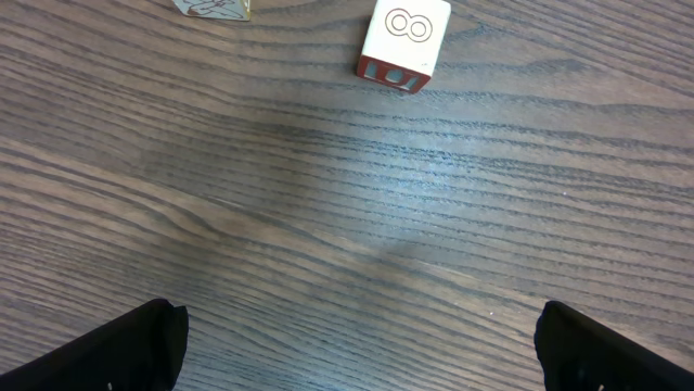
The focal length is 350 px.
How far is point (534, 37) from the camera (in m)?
0.175
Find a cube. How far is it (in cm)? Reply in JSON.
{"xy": [408, 25], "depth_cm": 14.2}
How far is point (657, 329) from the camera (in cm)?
18.3
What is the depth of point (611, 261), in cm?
18.0
